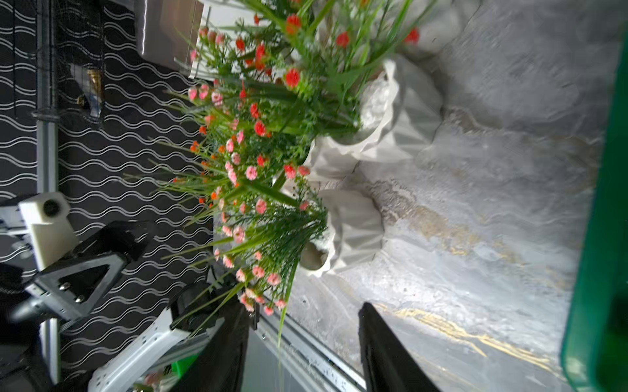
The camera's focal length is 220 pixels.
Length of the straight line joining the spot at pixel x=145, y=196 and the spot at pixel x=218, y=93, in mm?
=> Around 670 mm.
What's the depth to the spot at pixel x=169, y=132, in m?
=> Looks like 0.714 m.
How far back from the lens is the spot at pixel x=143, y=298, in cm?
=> The camera is 67.8 cm from the spot at pixel x=143, y=298.
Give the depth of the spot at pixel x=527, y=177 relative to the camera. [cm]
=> Roughly 16.7 cm from the viewpoint.
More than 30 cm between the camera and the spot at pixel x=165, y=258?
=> yes
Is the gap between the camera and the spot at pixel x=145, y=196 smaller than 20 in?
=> no
